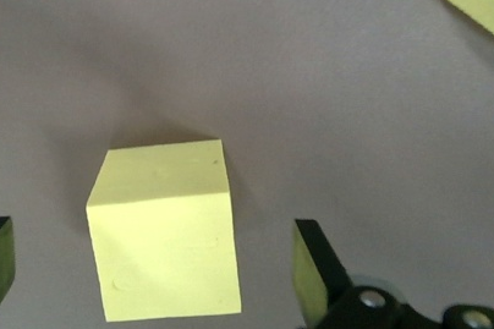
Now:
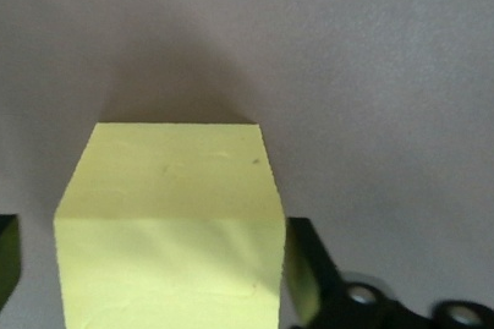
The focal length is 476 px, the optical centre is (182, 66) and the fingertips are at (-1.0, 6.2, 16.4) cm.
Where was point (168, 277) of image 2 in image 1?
[162, 239]
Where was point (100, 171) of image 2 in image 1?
[113, 178]
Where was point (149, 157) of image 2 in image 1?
[145, 167]
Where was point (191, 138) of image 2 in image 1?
[173, 153]
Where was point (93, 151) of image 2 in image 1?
[107, 167]
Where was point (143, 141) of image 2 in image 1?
[140, 158]
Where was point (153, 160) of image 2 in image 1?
[147, 168]
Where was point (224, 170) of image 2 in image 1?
[194, 170]
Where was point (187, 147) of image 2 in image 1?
[170, 159]
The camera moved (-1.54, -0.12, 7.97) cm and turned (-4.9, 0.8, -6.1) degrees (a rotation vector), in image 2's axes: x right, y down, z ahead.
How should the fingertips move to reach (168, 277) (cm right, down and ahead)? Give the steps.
Match in image 1: (162, 239)
Lens distortion: small
Without the rotation = (162, 239) rotated by (4.9, -0.8, 6.1) degrees = (140, 191)
Disparity in y = 191 − 277 = -86 px
Pixels from centre = 191 − 66 = 125 px
Depth = (focal length × move down − pixels from centre × move ahead) / disparity = (476 × (-0.12) − 125 × 7.97) / (-86) = (-57.12 − 996.25) / (-86) = -1053.37 / (-86) = 12.2 cm
Right of the camera = (x − centre x) × depth / focal length = (168 − 182) × 12.2 / 476 = -0.4 cm
Down from the camera = (y − centre y) × depth / focal length = (277 − 66) × 12.2 / 476 = 5.4 cm
Offset = (right, down, depth) − fingertips = (-0.4, 5.4, 12.2) − (-1.0, 6.2, 16.4) = (0.6, -0.8, -4.2) cm
Between the fingers? maybe
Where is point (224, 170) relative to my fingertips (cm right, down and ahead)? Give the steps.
Match in image 1: (194, 170)
Lens distortion: small
Without the rotation = (194, 170) rotated by (4.9, -0.8, 6.1) degrees = (178, 128)
Disparity in x = 178 − 224 = -46 px
Pixels from centre = 178 − 182 = -4 px
Depth = (focal length × move right − pixels from centre × move ahead) / disparity = (476 × (-1.54) − (-4) × 7.97) / (-46) = (-733.04 − (-31.88)) / (-46) = -701.16 / (-46) = 15.2 cm
Right of the camera = (x − centre x) × depth / focal length = (224 − 182) × 15.2 / 476 = 1.3 cm
Down from the camera = (y − centre y) × depth / focal length = (170 − 66) × 15.2 / 476 = 3.3 cm
Offset = (right, down, depth) − fingertips = (1.3, 3.3, 15.2) − (-1.0, 6.2, 16.4) = (2.3, -2.9, -1.2) cm
Between the fingers? no
